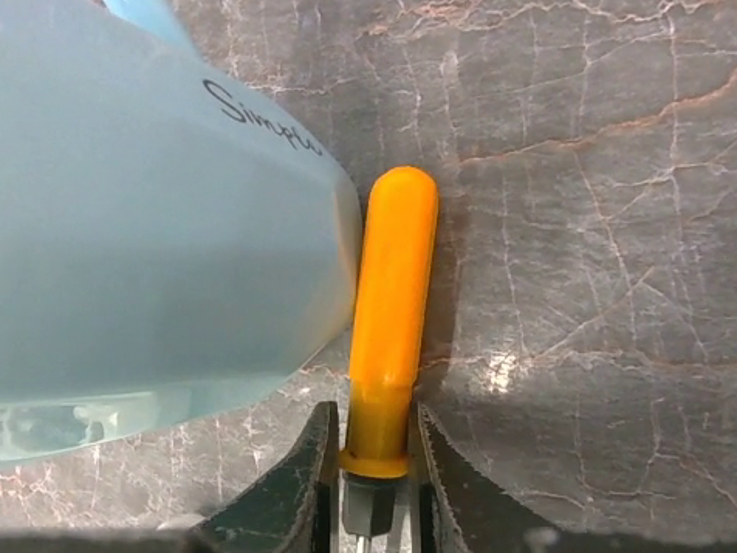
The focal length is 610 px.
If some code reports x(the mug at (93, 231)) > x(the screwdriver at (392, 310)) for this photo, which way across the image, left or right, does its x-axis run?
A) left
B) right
A
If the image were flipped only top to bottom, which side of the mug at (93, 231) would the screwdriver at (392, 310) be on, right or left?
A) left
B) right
B
